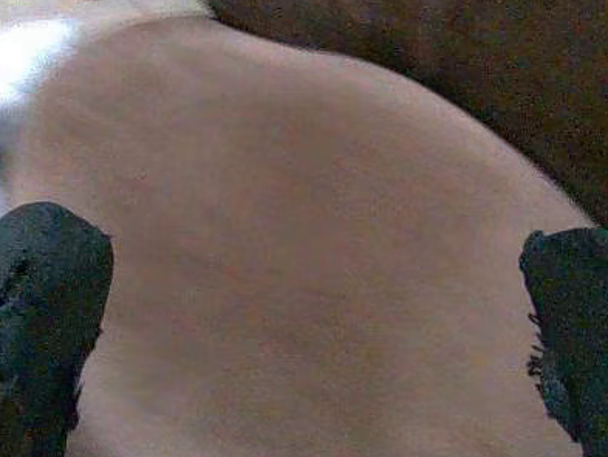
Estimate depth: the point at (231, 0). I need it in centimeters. 73 centimeters.
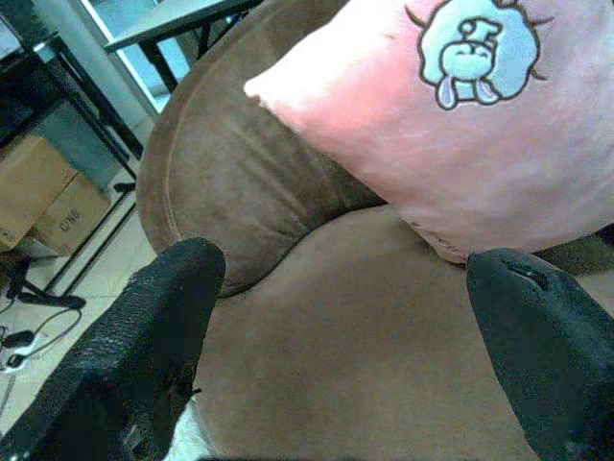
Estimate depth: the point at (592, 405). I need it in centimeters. 6 centimeters.
